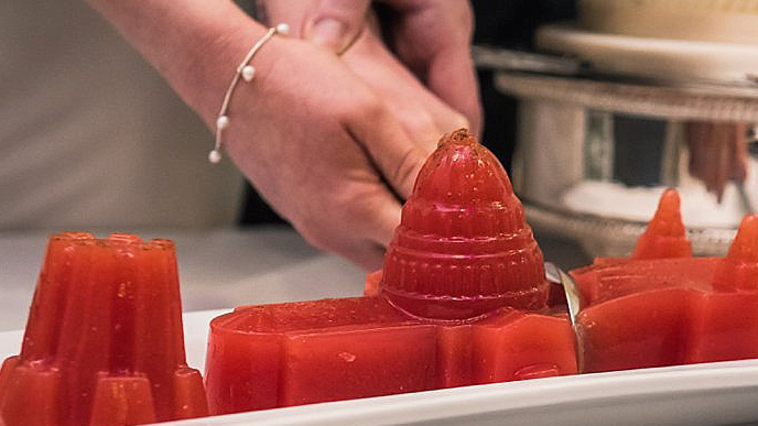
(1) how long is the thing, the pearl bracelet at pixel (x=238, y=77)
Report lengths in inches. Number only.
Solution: 2.8
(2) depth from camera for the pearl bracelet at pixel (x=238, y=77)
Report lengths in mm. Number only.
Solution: 878
